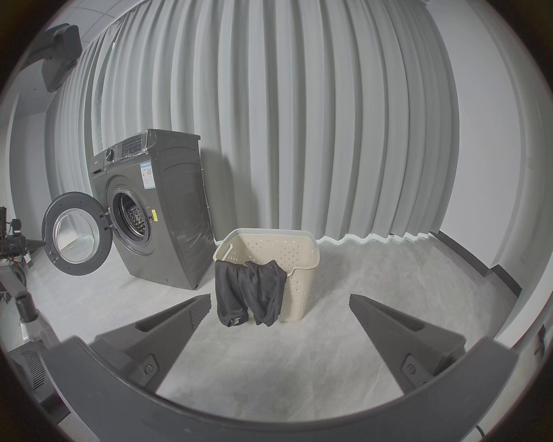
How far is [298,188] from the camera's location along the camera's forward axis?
106.0cm

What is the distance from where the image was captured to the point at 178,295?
71.3 cm

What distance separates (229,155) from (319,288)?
39.80 inches

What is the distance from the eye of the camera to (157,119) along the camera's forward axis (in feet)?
2.666

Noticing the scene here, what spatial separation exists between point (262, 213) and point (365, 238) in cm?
93.8

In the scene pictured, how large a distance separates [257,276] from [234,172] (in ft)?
2.546

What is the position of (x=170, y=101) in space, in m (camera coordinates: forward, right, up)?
(0.804, -0.818, 0.923)

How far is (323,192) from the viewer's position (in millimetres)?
1058

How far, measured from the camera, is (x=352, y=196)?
1.086m

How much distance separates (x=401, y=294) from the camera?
65.6 cm

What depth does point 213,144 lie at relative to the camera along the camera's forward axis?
0.946 meters

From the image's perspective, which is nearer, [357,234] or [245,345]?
[245,345]

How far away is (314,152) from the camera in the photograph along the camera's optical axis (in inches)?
37.67

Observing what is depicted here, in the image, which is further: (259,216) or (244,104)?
(259,216)

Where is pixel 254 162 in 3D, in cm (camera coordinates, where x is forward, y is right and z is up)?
(101.8, -15.9, 41.8)

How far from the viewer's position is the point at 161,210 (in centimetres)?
53.8

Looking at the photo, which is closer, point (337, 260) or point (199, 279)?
point (199, 279)

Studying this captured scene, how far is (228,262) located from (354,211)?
1065 mm

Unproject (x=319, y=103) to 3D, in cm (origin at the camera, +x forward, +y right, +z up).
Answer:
(79.6, 27.5, 76.3)

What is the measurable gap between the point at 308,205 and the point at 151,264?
1118 millimetres

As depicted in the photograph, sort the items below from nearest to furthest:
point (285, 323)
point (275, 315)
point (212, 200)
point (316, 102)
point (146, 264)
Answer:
point (275, 315) → point (285, 323) → point (146, 264) → point (316, 102) → point (212, 200)

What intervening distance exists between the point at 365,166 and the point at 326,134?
38.6 cm

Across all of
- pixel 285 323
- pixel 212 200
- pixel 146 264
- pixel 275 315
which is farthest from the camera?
pixel 212 200
